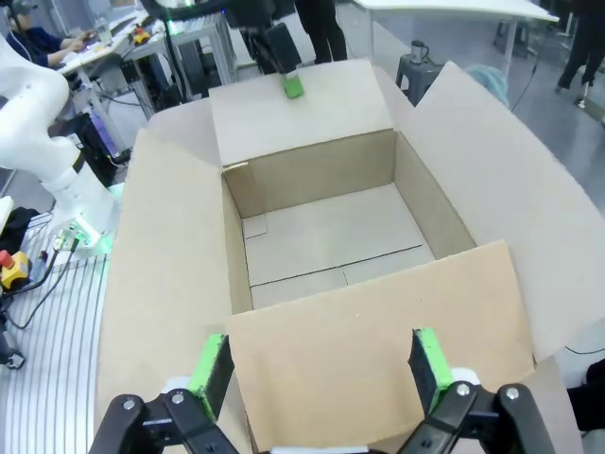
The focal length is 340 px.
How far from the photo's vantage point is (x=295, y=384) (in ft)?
0.77

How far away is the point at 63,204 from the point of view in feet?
2.02

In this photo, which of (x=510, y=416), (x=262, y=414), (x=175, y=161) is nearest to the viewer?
(x=510, y=416)

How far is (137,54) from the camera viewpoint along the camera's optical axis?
1497 millimetres

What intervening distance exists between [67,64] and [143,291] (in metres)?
2.05

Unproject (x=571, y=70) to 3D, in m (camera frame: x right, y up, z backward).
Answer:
(2.193, 1.350, -1.915)

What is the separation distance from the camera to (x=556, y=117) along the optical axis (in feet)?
6.32

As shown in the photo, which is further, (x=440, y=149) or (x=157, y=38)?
(x=157, y=38)

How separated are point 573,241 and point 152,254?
35.5cm

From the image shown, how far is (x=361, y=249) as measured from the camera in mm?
453

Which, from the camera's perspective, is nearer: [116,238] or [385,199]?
[116,238]

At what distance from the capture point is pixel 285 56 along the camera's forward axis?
0.38 meters

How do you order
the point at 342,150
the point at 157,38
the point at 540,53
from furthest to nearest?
the point at 540,53 > the point at 157,38 > the point at 342,150

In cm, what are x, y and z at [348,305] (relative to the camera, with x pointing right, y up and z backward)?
(3.4, -5.2, -24.7)

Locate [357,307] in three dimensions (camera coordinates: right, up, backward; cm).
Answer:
(4.1, -5.3, -24.7)

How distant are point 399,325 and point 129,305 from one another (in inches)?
7.87

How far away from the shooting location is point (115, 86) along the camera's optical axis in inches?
67.84

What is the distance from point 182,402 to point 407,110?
67.5 cm

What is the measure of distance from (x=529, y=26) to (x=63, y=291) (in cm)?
497.3

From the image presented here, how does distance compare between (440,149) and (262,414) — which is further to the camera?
(440,149)

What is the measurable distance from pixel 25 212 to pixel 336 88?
1.17m

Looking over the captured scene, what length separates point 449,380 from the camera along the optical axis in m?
0.10

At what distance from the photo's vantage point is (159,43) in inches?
59.77
